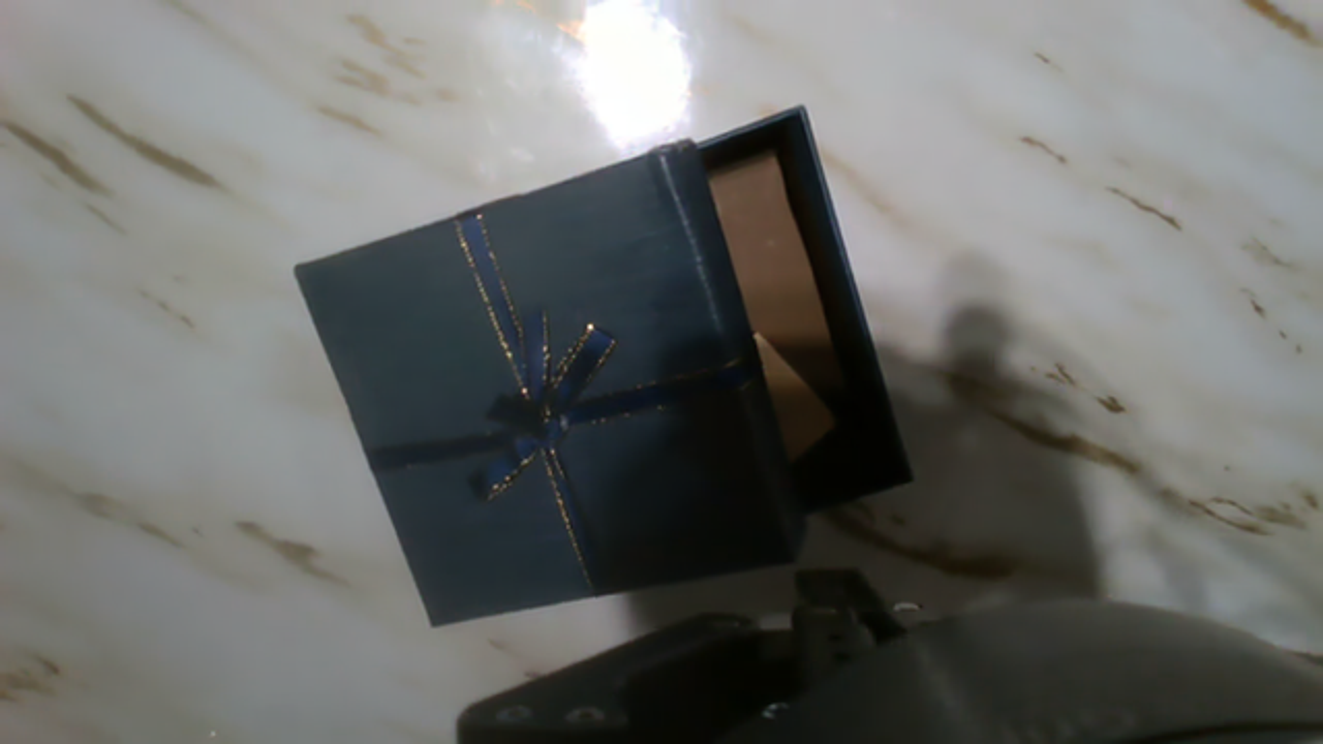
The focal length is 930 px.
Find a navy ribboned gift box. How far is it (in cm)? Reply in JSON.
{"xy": [612, 441], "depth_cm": 33.1}
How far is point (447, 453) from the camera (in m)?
0.346
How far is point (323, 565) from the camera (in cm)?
43.1
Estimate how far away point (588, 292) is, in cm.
31.8
